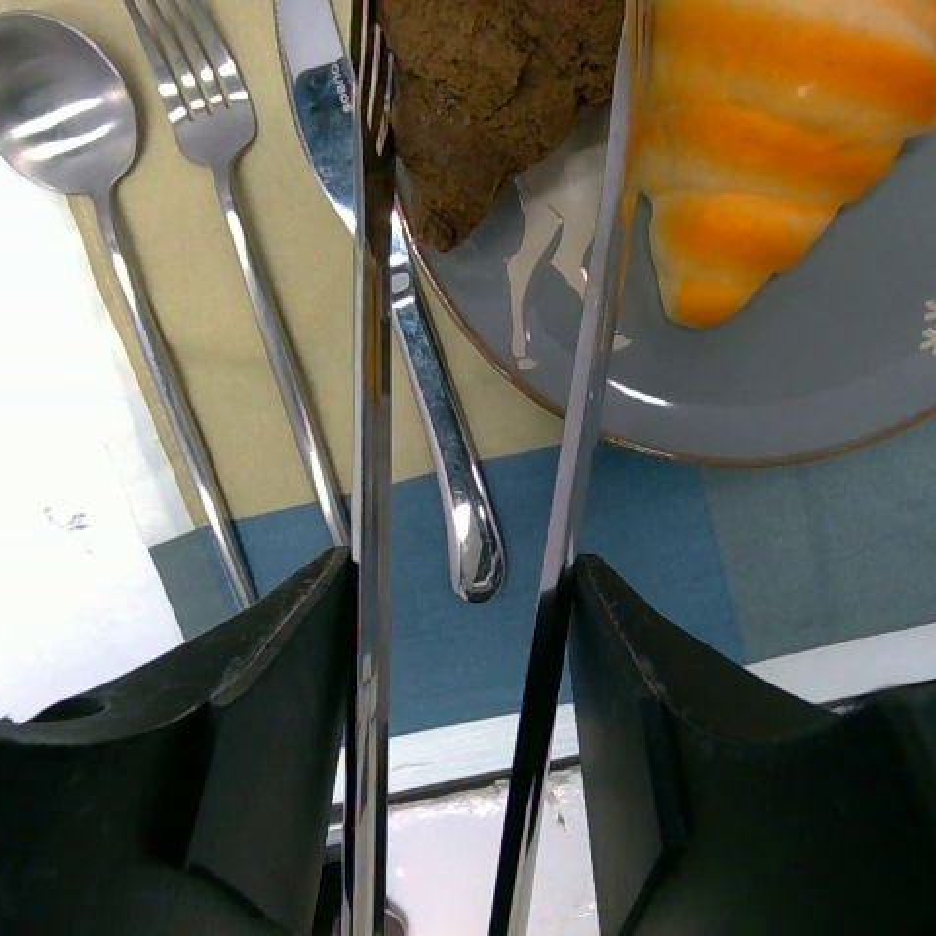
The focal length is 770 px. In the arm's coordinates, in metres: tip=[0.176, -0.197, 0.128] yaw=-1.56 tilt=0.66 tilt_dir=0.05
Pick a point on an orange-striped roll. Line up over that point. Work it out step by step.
Orange-striped roll: pixel (777, 119)
Going straight down, the gripper lands at: (488, 454)
Error right in the picture: about 0.072 m
Error up in the picture: about 0.094 m
Picture right, in the arm's axes = (cos(yaw), sin(yaw)) = (cos(-1.56), sin(-1.56)) = (0.011, -1.000)
Picture up, in the arm's axes = (-sin(yaw), cos(yaw)) = (1.000, 0.011)
Move = error right * picture right + error up * picture up = 0.072 * (0.011, -1.000) + 0.094 * (1.000, 0.011) = (0.095, -0.071) m
Target = tip + move = (0.176, -0.197) + (0.095, -0.071) = (0.271, -0.268) m
Distance to move = sqrt(0.095^2 + (-0.071)^2) = 0.119 m
Lined up before the move (within 0.02 m)? 0.119 >= 0.02, so no
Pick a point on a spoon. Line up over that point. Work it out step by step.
Spoon: pixel (41, 119)
Going straight down, the gripper lands at: (488, 454)
Error right in the picture: about -0.135 m
Error up in the picture: about 0.104 m
Picture right, in the arm's axes = (cos(yaw), sin(yaw)) = (cos(-1.56), sin(-1.56)) = (0.011, -1.000)
Picture up, in the arm's axes = (-sin(yaw), cos(yaw)) = (1.000, 0.011)
Move = error right * picture right + error up * picture up = -0.135 * (0.011, -1.000) + 0.104 * (1.000, 0.011) = (0.103, 0.136) m
Target = tip + move = (0.176, -0.197) + (0.103, 0.136) = (0.279, -0.061) m
Distance to move = sqrt(0.103^2 + 0.136^2) = 0.171 m
Lined up before the move (within 0.02 m)? 0.171 >= 0.02, so no
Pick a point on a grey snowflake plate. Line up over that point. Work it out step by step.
Grey snowflake plate: pixel (892, 332)
Going straight down, the gripper lands at: (488, 454)
Error right in the picture: about 0.123 m
Error up in the picture: about 0.042 m
Picture right, in the arm's axes = (cos(yaw), sin(yaw)) = (cos(-1.56), sin(-1.56)) = (0.011, -1.000)
Picture up, in the arm's axes = (-sin(yaw), cos(yaw)) = (1.000, 0.011)
Move = error right * picture right + error up * picture up = 0.123 * (0.011, -1.000) + 0.042 * (1.000, 0.011) = (0.043, -0.123) m
Target = tip + move = (0.176, -0.197) + (0.043, -0.123) = (0.219, -0.320) m
Distance to move = sqrt(0.043^2 + (-0.123)^2) = 0.130 m
Lined up before the move (within 0.02 m)? 0.130 >= 0.02, so no
